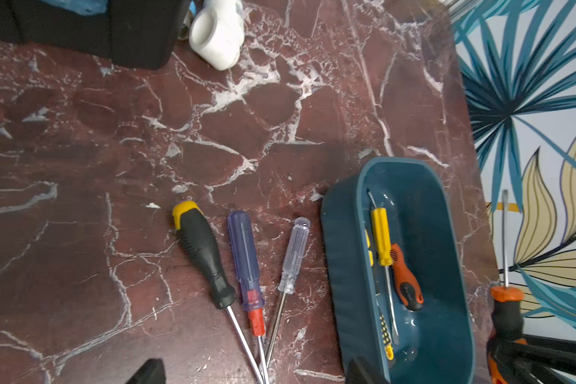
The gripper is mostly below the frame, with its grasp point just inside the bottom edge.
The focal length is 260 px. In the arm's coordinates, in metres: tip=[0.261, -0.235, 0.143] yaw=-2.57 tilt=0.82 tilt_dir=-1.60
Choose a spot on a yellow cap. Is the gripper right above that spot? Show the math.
Yellow cap: pixel (185, 206)
Where the gripper would land: (171, 318)
Error right in the picture ≈ 0.001 m
Error up in the picture ≈ 0.080 m
Picture right, in the arm's axes = (cos(yaw), sin(yaw)) = (cos(-2.57), sin(-2.57)) = (-0.841, -0.541)
Picture up, in the arm's axes = (-sin(yaw), cos(yaw)) = (0.541, -0.841)
Move = error right × picture right + error up × picture up = 0.001 × (-0.841, -0.541) + 0.080 × (0.541, -0.841) = (0.042, -0.068) m
New position = tip + move = (0.261, -0.235) + (0.042, -0.068) = (0.303, -0.303) m
Distance to move = √(0.042² + (-0.068)²) = 0.080 m
Lined up (within 0.02 m)? 0.080 ≥ 0.02, so no
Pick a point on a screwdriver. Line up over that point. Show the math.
Screwdriver: pixel (239, 220)
Where the gripper would land: (171, 318)
Error right in the picture ≈ 0.051 m
Error up in the picture ≈ 0.075 m
Picture right, in the arm's axes = (cos(yaw), sin(yaw)) = (cos(-2.57), sin(-2.57)) = (-0.841, -0.541)
Picture up, in the arm's axes = (-sin(yaw), cos(yaw)) = (0.541, -0.841)
Move = error right × picture right + error up × picture up = 0.051 × (-0.841, -0.541) + 0.075 × (0.541, -0.841) = (-0.002, -0.091) m
New position = tip + move = (0.261, -0.235) + (-0.002, -0.091) = (0.259, -0.326) m
Distance to move = √((-0.002)² + (-0.091)²) = 0.091 m
Lined up before the move (within 0.02 m)? 0.091 ≥ 0.02, so no
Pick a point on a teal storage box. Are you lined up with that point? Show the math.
Teal storage box: pixel (430, 374)
Where the gripper would land: (171, 318)
Error right in the picture ≈ 0.293 m
Error up in the picture ≈ -0.079 m
Picture right, in the arm's axes = (cos(yaw), sin(yaw)) = (cos(-2.57), sin(-2.57)) = (-0.841, -0.541)
Picture up, in the arm's axes = (-sin(yaw), cos(yaw)) = (0.541, -0.841)
Move = error right × picture right + error up × picture up = 0.293 × (-0.841, -0.541) + (-0.079) × (0.541, -0.841) = (-0.289, -0.092) m
New position = tip + move = (0.261, -0.235) + (-0.289, -0.092) = (-0.028, -0.327) m
Distance to move = √((-0.289)² + (-0.092)²) = 0.303 m
Lined up (within 0.02 m)? 0.303 ≥ 0.02, so no
